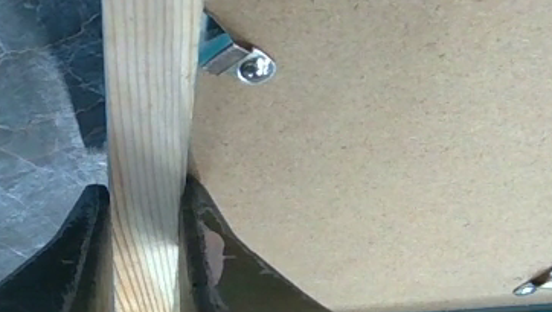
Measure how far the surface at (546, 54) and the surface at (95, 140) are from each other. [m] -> roughly 0.096 m
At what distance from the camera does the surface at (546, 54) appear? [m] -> roughly 0.144 m
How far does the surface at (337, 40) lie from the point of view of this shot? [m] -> roughly 0.129 m
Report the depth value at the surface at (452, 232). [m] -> roughly 0.194 m
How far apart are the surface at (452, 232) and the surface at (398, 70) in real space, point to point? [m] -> roughly 0.071 m
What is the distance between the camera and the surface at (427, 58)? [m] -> roughly 0.138 m
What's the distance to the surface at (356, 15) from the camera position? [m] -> roughly 0.125 m
